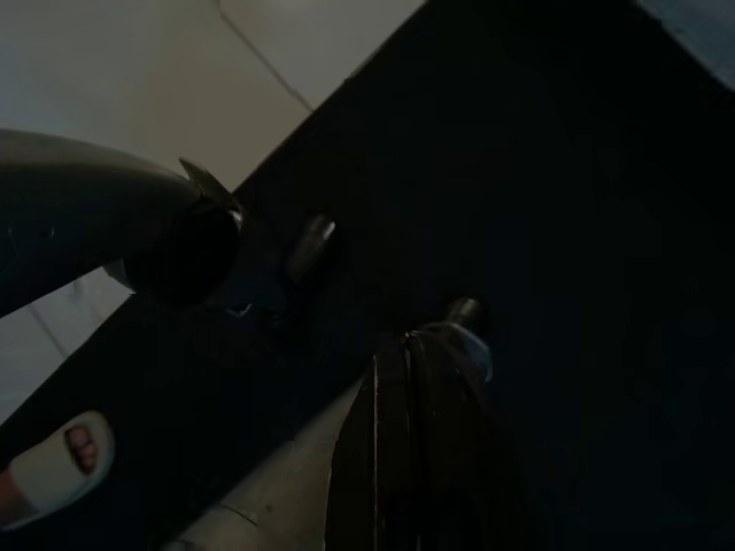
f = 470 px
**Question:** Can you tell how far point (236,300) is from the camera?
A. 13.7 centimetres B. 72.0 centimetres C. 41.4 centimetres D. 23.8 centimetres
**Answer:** C.

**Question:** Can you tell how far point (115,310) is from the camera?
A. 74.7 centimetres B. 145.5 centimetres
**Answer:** A.

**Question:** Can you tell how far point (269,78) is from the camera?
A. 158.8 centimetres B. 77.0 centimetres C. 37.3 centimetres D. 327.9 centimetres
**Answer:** B.

